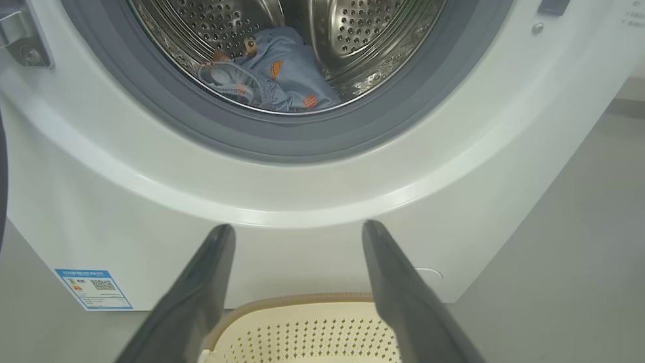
real distance the surface at (x=75, y=239) to the steel drum at (x=347, y=10) - 490mm.
distance from camera to the steel drum at (x=347, y=10) - 512mm.
the surface at (x=459, y=128) distance to camera - 303mm.
viewer distance to the surface at (x=125, y=81) - 238mm.
